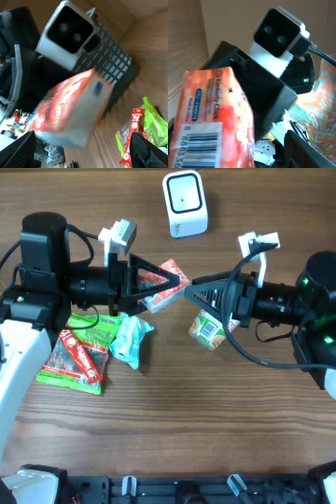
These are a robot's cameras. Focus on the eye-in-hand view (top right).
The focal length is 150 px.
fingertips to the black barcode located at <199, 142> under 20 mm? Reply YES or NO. NO
